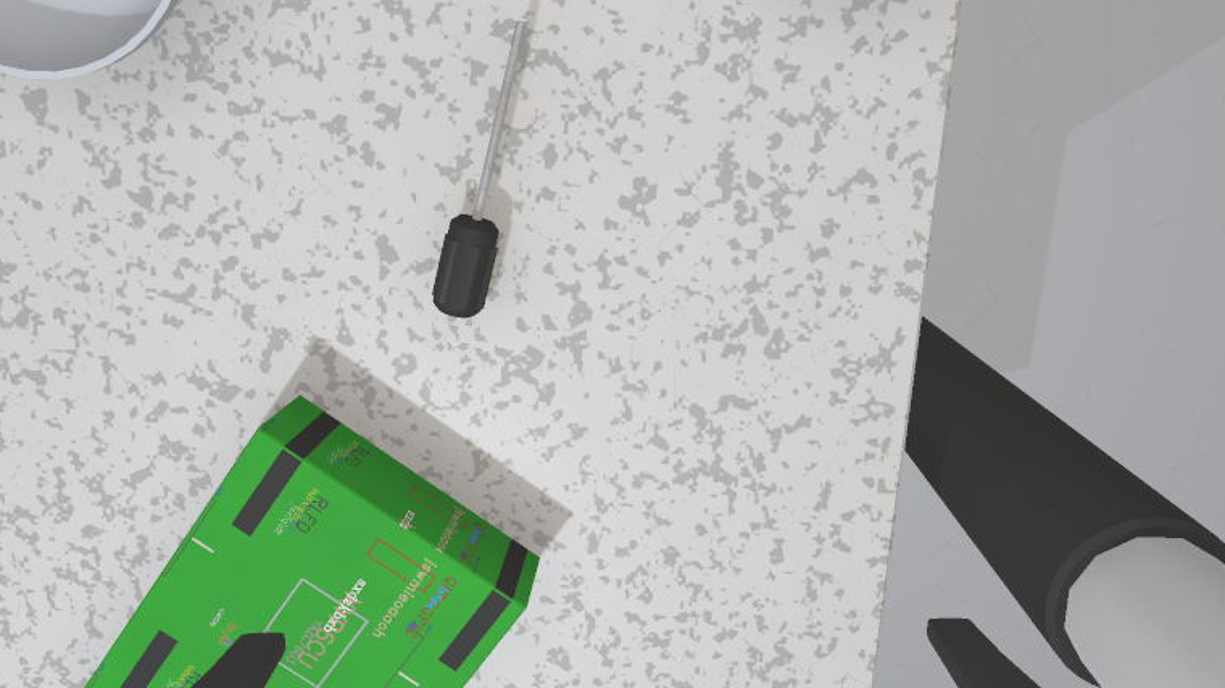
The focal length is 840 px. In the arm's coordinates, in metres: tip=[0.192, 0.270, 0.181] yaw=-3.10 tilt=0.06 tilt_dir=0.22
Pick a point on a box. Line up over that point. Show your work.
Box: pixel (328, 572)
Where the gripper would land: (640, 292)
Error right in the image ≈ -0.137 m
Error up in the image ≈ -0.116 m
Image right, in the arm's axes = (cos(yaw), sin(yaw)) = (cos(-3.10), sin(-3.10)) = (-0.999, -0.042)
Image up, in the arm's axes = (-sin(yaw), cos(yaw)) = (0.042, -0.999)
Move = error right * image right + error up * image up = -0.137 * (-0.999, -0.042) + (-0.116) * (0.042, -0.999) = (0.132, 0.122) m
Target = tip + move = (0.192, 0.270) + (0.132, 0.122) = (0.324, 0.392) m
Distance to move = sqrt(0.132^2 + 0.122^2) = 0.180 m
Lined up to begin with (within 0.02 m)? 0.180 >= 0.02, so no
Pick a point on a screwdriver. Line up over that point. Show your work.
Screwdriver: pixel (474, 231)
Where the gripper would land: (640, 292)
Error right in the image ≈ -0.070 m
Error up in the image ≈ 0.031 m
Image right, in the arm's axes = (cos(yaw), sin(yaw)) = (cos(-3.10), sin(-3.10)) = (-0.999, -0.042)
Image up, in the arm's axes = (-sin(yaw), cos(yaw)) = (0.042, -0.999)
Move = error right * image right + error up * image up = -0.070 * (-0.999, -0.042) + 0.031 * (0.042, -0.999) = (0.071, -0.028) m
Target = tip + move = (0.192, 0.270) + (0.071, -0.028) = (0.263, 0.242) m
Distance to move = sqrt(0.071^2 + (-0.028)^2) = 0.076 m
Lined up to begin with (within 0.02 m)? 0.076 >= 0.02, so no
